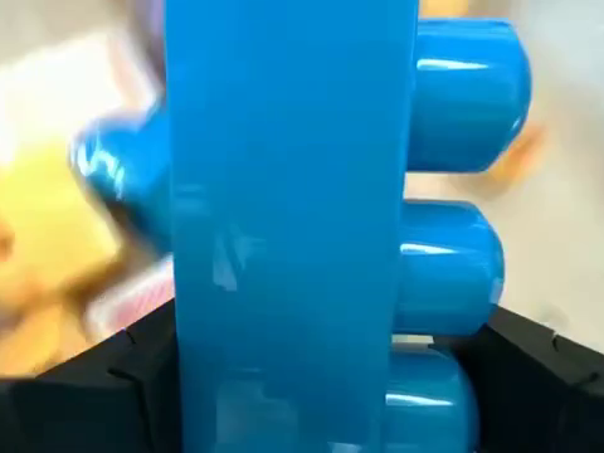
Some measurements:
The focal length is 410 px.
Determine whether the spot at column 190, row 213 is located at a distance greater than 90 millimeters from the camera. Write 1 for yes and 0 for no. 0
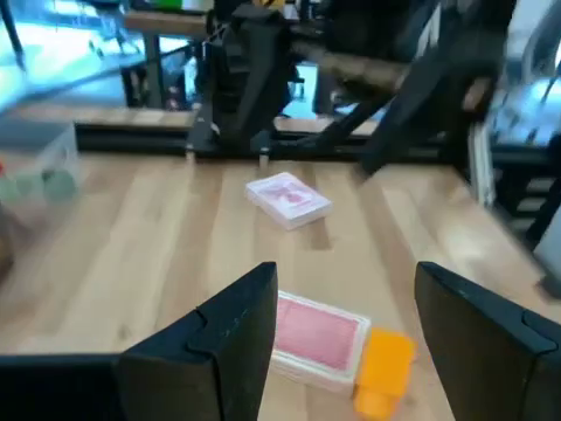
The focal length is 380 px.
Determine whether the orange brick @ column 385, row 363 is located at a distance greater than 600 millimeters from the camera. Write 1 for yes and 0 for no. 0
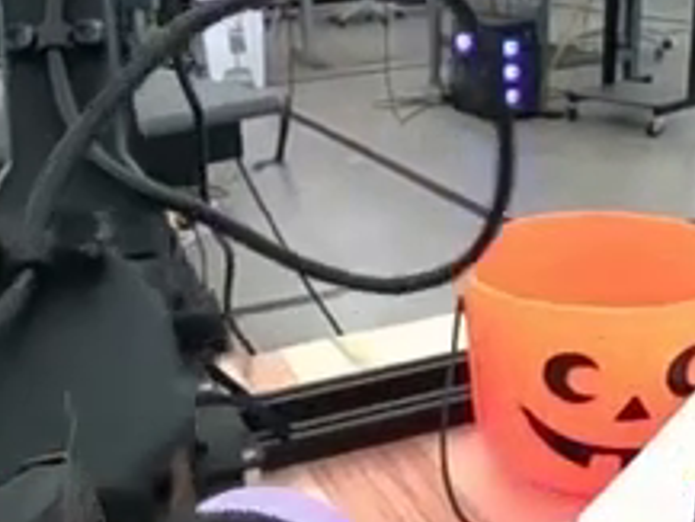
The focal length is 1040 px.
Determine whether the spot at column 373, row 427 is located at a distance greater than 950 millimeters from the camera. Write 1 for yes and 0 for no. 0
